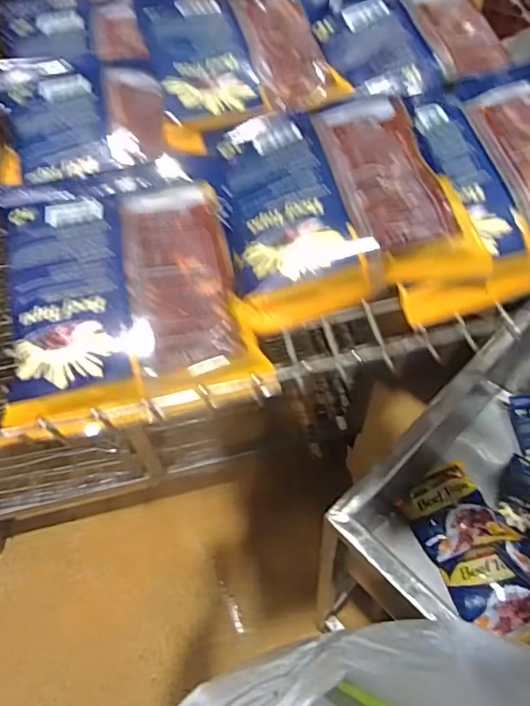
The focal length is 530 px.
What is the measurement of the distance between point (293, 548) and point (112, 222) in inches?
54.87

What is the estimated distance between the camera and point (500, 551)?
2.790 ft

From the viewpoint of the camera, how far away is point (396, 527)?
0.918 meters

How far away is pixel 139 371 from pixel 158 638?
1258mm

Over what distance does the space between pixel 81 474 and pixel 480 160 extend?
1186 millimetres

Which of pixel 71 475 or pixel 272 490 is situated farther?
pixel 272 490

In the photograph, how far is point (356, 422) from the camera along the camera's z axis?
4.628 feet

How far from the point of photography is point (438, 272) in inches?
11.95

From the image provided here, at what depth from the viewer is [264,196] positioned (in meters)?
0.330

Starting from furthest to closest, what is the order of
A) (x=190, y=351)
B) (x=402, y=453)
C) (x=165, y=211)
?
(x=402, y=453), (x=165, y=211), (x=190, y=351)

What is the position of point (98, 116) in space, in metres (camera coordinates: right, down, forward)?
(-0.112, -0.159, 0.345)

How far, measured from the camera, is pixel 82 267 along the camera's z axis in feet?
0.989

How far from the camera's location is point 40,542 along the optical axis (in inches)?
58.08

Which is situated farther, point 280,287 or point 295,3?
point 295,3

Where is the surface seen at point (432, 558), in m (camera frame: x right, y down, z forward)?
(0.264, 0.321, 0.876)

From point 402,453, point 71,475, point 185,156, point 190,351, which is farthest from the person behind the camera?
point 71,475

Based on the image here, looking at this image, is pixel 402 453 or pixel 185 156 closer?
pixel 185 156

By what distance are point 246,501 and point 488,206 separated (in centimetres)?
132.2

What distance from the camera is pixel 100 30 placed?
1.321ft

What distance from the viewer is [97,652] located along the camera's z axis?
1.319m

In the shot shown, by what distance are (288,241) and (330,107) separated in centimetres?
12.1

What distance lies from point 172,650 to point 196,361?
125.4cm

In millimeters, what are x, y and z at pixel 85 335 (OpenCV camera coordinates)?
(-96, -10, 283)
